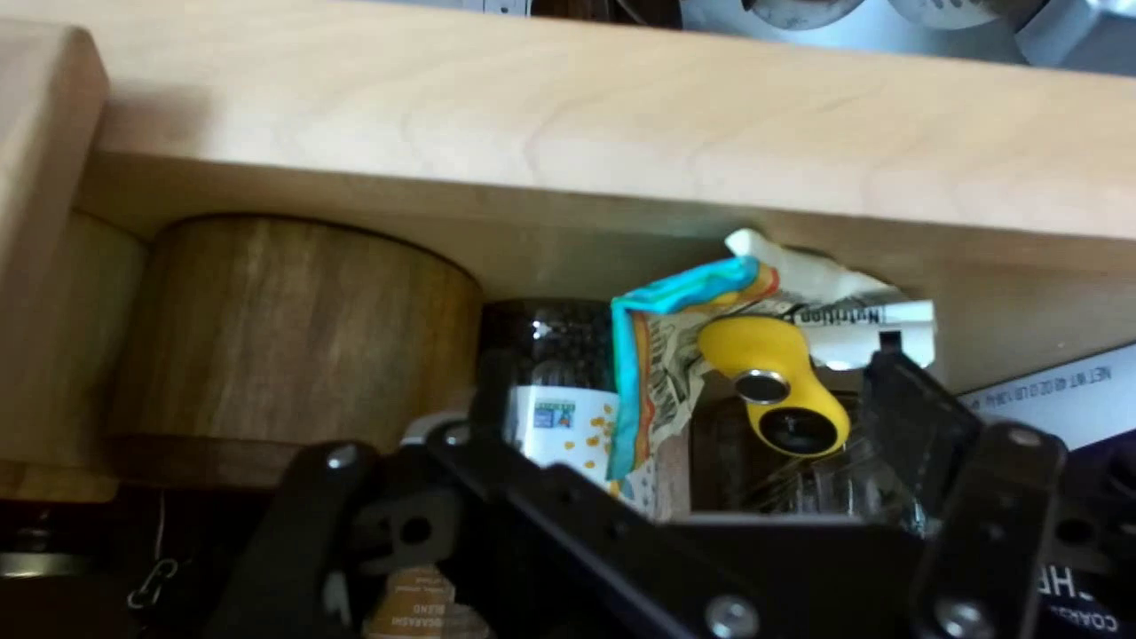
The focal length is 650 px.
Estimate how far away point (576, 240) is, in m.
0.159
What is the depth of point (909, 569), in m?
0.086
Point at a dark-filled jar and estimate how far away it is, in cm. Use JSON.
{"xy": [564, 351], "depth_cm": 20.9}
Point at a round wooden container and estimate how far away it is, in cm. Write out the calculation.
Position in the image: (293, 329)
Opposite edges: (277, 475), (315, 222)
Span in pixels = √((315 − 277)² + (475 − 222)²) = 256 px
Physical span ≈ 6.0 cm
Distance from the camera = focal length × physical span ÷ span in pixels = 650 × 6.0 ÷ 256 = 15.2 cm
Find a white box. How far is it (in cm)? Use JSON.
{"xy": [1060, 402], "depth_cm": 24.5}
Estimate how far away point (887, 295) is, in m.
0.176
